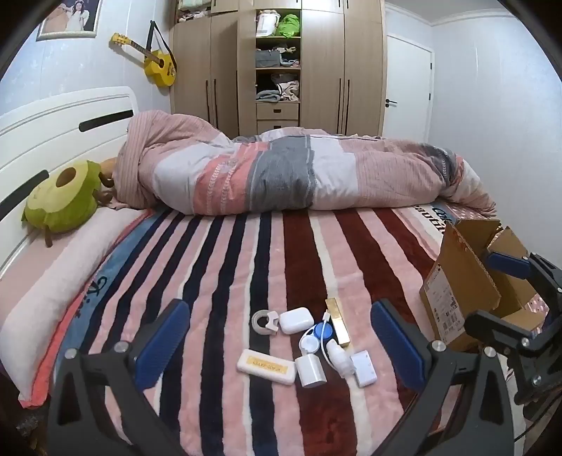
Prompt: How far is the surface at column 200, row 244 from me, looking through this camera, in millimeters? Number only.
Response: 522

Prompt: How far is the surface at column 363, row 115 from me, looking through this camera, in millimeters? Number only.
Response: 1794

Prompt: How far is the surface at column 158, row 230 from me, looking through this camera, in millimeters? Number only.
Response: 572

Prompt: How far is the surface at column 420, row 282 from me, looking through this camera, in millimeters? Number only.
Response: 378

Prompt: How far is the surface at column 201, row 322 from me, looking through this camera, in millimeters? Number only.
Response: 335

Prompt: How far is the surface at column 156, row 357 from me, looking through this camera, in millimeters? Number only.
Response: 69

